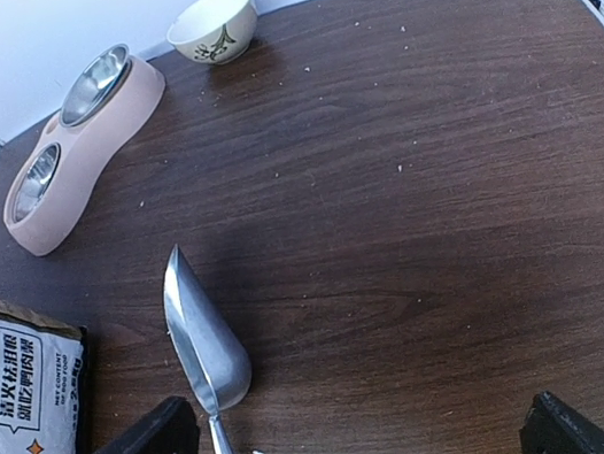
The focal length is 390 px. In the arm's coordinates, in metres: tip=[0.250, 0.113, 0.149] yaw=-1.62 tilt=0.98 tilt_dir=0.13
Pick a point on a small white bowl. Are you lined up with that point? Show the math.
Small white bowl: pixel (214, 32)
Spot straight below the gripper: (423, 421)
Error right in the picture ≈ -0.177 m
Error up in the picture ≈ 0.369 m
Picture right, in the arm's axes = (cos(yaw), sin(yaw)) = (cos(-1.62), sin(-1.62)) = (-0.049, -0.999)
Picture up, in the arm's axes = (-sin(yaw), cos(yaw)) = (0.999, -0.049)
Move = error right × picture right + error up × picture up = -0.177 × (-0.049, -0.999) + 0.369 × (0.999, -0.049) = (0.377, 0.159) m
Goal = tip + move = (0.250, 0.113) + (0.377, 0.159) = (0.627, 0.272) m
Distance to move = √(0.377² + 0.159²) = 0.409 m
Lined up (within 0.02 m)? 0.409 ≥ 0.02, so no
